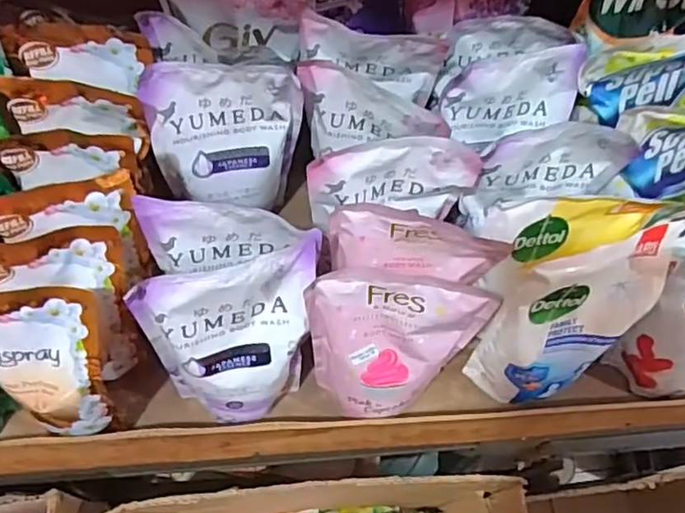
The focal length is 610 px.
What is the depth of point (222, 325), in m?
0.441
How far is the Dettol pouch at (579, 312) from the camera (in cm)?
49.3
